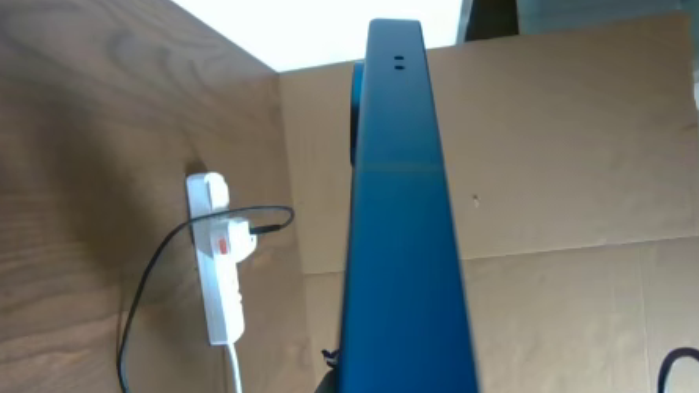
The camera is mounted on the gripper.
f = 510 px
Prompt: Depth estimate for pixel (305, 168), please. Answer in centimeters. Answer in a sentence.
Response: From where the picture was taken, pixel (305, 168) is about 102.6 centimetres away.

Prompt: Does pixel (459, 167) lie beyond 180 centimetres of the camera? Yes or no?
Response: no

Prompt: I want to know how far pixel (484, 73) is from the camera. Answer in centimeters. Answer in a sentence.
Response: The distance from the camera to pixel (484, 73) comes out to 92.7 centimetres.

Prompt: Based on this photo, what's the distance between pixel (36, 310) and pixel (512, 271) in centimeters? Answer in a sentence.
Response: As the crow flies, pixel (36, 310) to pixel (512, 271) is 78.8 centimetres.

